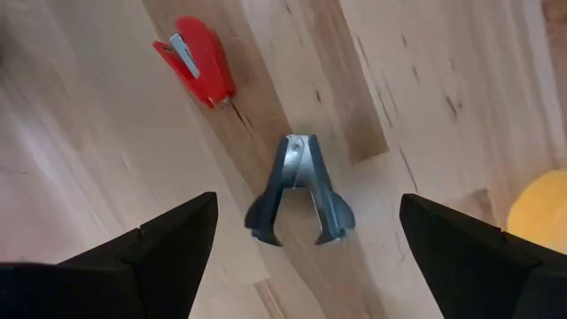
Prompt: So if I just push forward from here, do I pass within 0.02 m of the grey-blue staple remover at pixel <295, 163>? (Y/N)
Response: Y.

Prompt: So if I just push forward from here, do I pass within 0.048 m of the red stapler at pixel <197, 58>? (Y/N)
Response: N.

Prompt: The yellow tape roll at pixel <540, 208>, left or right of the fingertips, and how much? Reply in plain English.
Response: That's 0.122 m to the right.

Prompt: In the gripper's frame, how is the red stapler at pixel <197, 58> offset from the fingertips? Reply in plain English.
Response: The gripper should go 0.051 m to the left, 0.055 m up and 0.044 m forward.

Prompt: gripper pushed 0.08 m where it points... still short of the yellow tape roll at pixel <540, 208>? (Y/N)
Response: N.

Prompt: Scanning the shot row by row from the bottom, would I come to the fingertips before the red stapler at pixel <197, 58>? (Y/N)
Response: Y.

